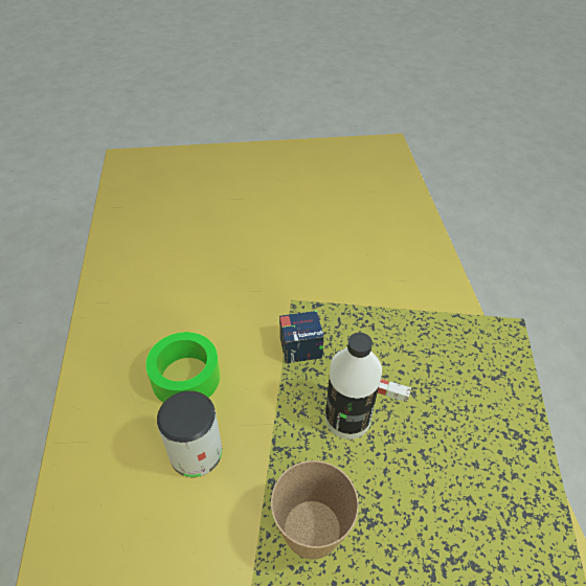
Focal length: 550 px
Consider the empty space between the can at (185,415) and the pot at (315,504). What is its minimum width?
0.104 metres.
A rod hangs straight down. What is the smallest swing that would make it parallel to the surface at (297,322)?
90 degrees.
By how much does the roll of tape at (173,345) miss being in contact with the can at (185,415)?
0.041 metres.
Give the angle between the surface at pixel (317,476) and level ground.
81 degrees.
